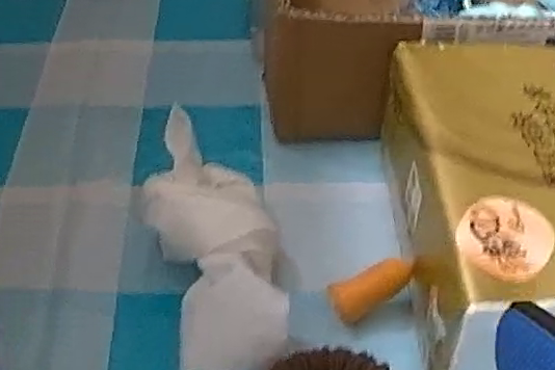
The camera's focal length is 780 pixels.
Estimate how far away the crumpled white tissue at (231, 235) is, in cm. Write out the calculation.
True size ≈ 4.1 cm
Endpoints: (162, 253), (274, 225)
Size in the image = √((274 - 162)² + (253 - 225)²) = 115 px
Distance = focal length · true size / size in the image = 780 · 4.1 / 115 = 27.8 cm
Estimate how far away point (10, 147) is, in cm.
34.4
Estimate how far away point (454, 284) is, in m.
0.211
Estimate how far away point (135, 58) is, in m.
0.399
